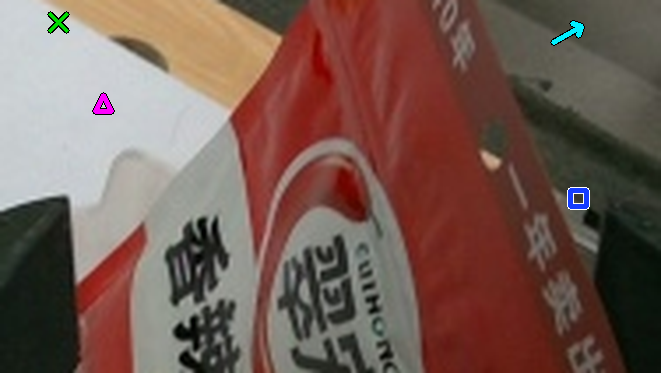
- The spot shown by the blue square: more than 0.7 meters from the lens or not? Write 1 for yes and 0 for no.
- 1
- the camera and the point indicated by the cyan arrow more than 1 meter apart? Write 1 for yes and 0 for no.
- 1
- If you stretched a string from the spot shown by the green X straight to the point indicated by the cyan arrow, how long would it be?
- about 1.41 meters
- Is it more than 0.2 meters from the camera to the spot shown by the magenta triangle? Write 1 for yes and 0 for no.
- 1
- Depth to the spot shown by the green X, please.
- about 0.39 meters
